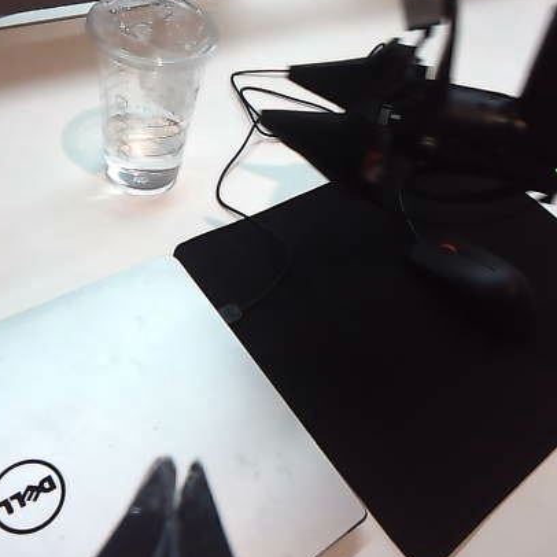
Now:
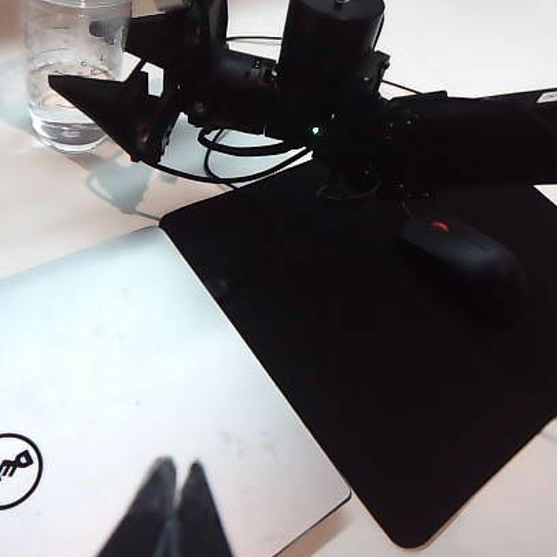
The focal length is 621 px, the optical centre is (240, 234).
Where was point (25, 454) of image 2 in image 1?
[48, 479]
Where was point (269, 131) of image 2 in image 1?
moved
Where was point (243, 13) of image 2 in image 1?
[249, 46]
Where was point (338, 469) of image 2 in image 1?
[353, 490]
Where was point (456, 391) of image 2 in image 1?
[469, 410]
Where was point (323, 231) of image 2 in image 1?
[332, 255]
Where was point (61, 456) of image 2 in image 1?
[81, 479]
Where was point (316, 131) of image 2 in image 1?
moved
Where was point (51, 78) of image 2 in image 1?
moved
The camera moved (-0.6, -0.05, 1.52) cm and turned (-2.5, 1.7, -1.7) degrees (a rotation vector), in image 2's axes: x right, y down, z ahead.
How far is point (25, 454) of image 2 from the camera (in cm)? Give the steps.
Match in image 1: (48, 479)
Lens distortion: small
With the camera's turn undone = (48, 479) rotated by (2.5, -1.7, 1.7) degrees = (24, 444)
Disparity in y = 444 − 454 = -10 px
Pixels from centre = 444 − 234 = 210 px
Depth = (focal length × move down − pixels from centre × move ahead) / disparity = (621 × (-0.05) − 210 × 1.52) / (-10) = (-31.05 − 319.2) / (-10) = -350.25 / (-10) = 35.0 cm
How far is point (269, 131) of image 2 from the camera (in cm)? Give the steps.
Match in image 1: it moved, so can't triangulate
Depth ≈ 46.1 cm
